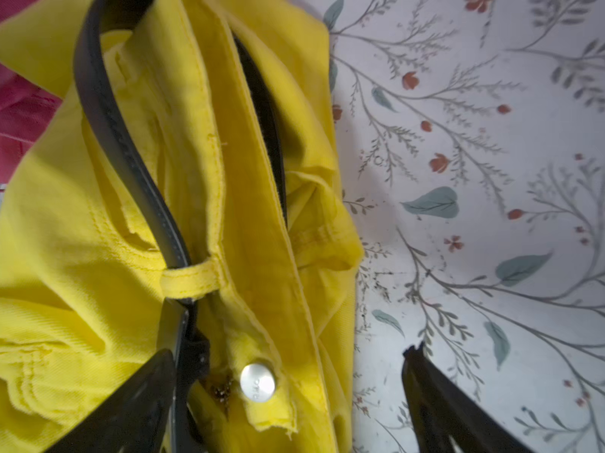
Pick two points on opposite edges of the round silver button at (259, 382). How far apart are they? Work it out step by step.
Actual size ≈ 1.6 cm
Edge pixels: (239, 382), (275, 382)
Size in the image = 275 − 239 = 36 px
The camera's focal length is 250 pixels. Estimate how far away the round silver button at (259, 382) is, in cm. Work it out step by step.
Depth = focal length × actual size ÷ size in the image = 250 × 1.6 ÷ 36 = 11.1 cm
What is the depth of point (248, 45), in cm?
13.9
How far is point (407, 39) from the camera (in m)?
0.174
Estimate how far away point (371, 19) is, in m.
0.181
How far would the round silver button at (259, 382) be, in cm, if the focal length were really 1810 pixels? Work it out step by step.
Depth = focal length × actual size ÷ size in the image = 1810 × 1.6 ÷ 36 = 80.4 cm
